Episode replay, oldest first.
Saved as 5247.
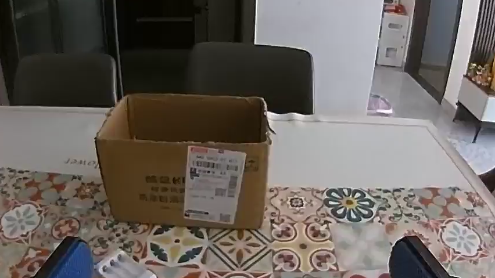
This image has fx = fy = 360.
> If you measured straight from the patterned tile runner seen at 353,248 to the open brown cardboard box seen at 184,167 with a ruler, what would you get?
About 27.6cm
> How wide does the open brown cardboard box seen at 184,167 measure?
About 23.8cm
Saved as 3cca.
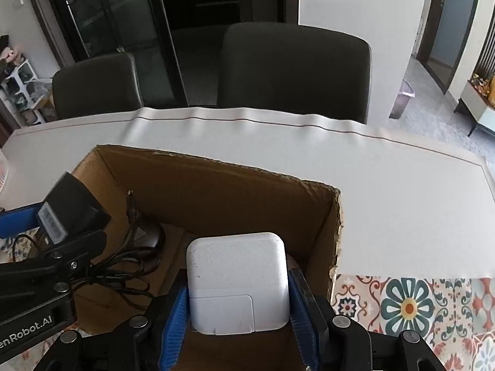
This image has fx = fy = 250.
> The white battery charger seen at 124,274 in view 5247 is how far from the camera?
About 43.6cm
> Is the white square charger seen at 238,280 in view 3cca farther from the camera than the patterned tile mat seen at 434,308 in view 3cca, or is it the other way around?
The patterned tile mat
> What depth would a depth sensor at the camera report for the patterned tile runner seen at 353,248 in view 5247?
About 50.1cm
